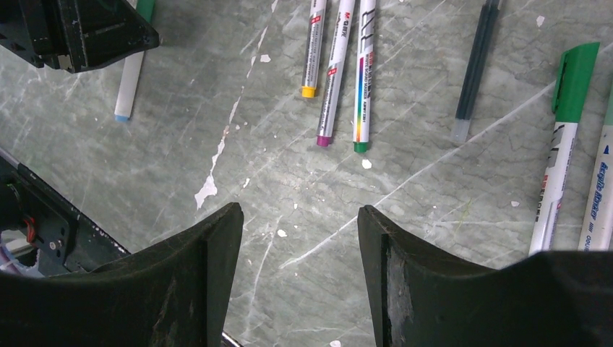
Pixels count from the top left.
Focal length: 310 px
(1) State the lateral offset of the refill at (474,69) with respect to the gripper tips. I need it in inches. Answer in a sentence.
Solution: In the left-right direction, the refill at (474,69) is displaced from the claw by 4.0 in to the right.
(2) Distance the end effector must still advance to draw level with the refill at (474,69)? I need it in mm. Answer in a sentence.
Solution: To be level with the refill at (474,69), the gripper must still advance 85 mm.
